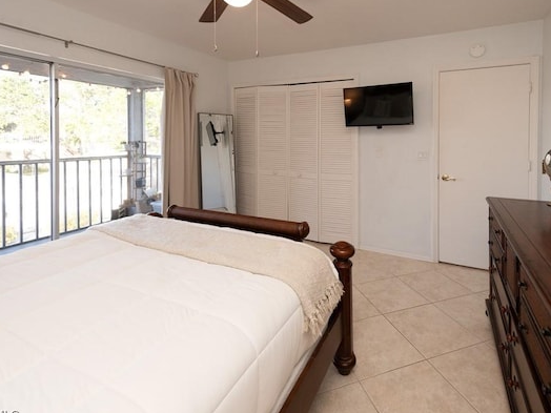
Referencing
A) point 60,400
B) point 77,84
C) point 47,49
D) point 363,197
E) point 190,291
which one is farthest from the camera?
point 363,197

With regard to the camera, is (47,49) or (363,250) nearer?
(47,49)

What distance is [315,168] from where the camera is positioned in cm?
436

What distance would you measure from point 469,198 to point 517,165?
0.52 metres

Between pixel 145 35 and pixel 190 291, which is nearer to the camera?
pixel 190 291

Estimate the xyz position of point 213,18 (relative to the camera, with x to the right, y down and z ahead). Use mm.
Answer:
(-419, -1288, 2377)

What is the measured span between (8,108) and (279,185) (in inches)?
114

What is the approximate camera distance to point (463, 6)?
283 cm

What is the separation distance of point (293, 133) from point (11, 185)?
313 cm

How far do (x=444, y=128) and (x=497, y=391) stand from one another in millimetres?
2572

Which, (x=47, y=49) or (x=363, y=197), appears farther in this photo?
(x=363, y=197)

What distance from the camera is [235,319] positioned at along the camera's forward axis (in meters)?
1.12

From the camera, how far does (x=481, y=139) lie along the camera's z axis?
11.2 feet

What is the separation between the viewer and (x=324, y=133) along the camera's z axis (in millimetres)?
4247

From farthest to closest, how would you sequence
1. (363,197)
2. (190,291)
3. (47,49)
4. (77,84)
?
(363,197), (77,84), (47,49), (190,291)

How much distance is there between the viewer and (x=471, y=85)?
3410 millimetres

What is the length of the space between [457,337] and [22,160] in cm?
400

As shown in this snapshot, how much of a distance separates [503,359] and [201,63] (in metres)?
4.16

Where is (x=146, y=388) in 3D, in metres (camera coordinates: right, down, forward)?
(-0.30, 0.42, 0.82)

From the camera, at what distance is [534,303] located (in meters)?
1.17

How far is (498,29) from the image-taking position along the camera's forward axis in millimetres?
3242

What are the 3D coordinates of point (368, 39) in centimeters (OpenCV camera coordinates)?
(100, -180, 370)

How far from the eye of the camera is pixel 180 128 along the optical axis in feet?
12.9
